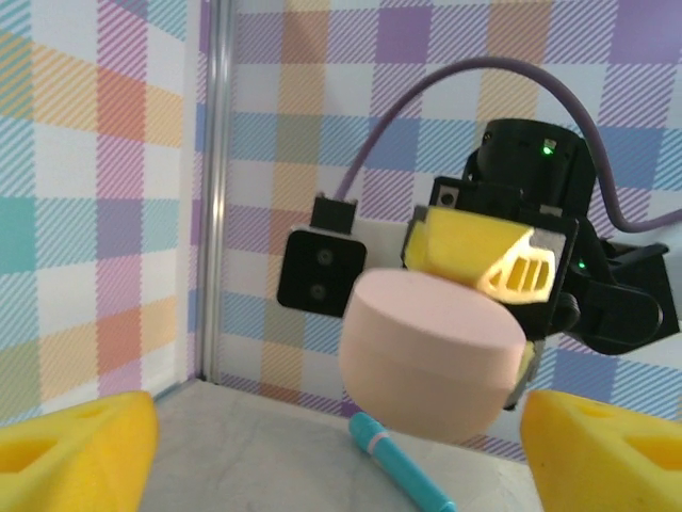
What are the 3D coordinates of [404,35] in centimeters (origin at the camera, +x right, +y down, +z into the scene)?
(11.5, -36.8, 69.0)

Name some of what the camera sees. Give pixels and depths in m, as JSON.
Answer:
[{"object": "case", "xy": [432, 357], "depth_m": 0.083}, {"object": "teal cylinder", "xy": [401, 463], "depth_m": 0.555}]

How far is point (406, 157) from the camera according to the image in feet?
2.345

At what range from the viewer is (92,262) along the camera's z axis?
0.586 m

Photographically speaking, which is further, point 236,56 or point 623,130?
point 236,56

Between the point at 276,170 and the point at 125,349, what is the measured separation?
40.4 centimetres

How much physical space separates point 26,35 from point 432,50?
21.87 inches

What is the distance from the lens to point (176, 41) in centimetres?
68.5

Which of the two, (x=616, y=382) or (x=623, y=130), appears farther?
(x=616, y=382)

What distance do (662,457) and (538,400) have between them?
0.071 feet

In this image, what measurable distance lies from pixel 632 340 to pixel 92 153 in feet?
2.057

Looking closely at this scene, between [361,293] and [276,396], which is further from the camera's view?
[276,396]

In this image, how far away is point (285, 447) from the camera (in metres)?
0.618

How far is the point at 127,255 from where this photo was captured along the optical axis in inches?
25.53

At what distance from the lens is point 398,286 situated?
0.344ft

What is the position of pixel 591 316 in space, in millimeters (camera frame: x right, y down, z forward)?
(154, 35, 249)

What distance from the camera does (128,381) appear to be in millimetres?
681

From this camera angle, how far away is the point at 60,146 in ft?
1.699
